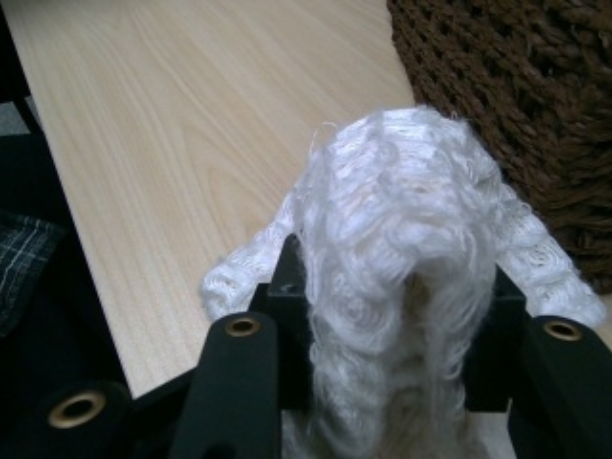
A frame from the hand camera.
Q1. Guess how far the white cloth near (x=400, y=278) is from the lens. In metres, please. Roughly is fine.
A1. 0.07 metres

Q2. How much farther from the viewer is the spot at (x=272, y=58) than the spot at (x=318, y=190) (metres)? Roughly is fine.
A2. 0.18 metres

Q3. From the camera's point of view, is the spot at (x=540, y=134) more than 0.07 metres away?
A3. yes

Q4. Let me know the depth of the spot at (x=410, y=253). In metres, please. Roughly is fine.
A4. 0.06 metres

